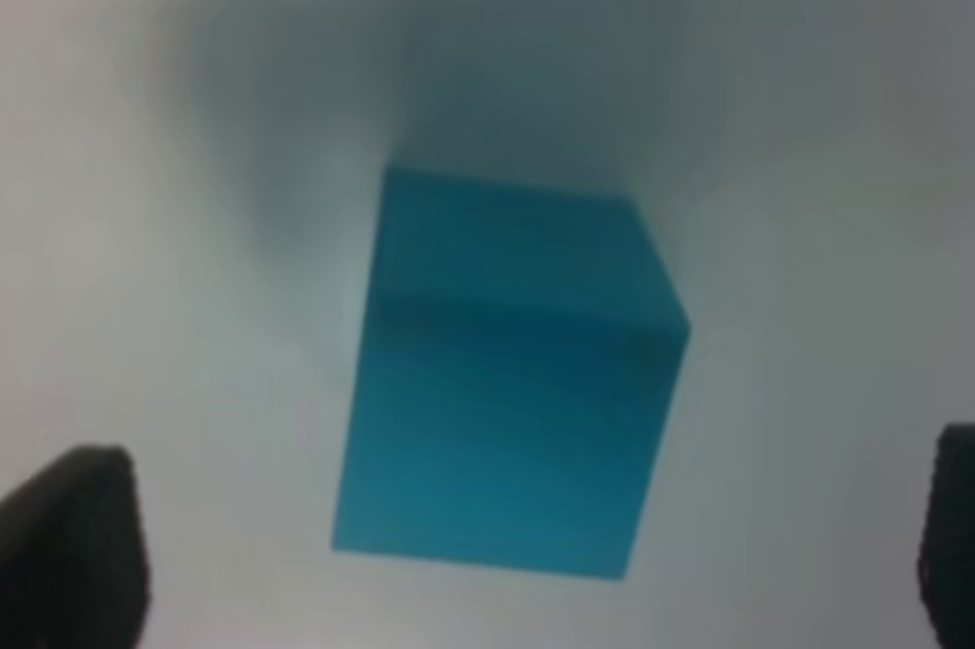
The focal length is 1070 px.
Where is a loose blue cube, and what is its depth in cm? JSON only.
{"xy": [510, 372], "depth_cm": 13.0}
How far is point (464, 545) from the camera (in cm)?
13.9
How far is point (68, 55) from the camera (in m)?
0.16
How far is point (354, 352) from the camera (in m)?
0.18
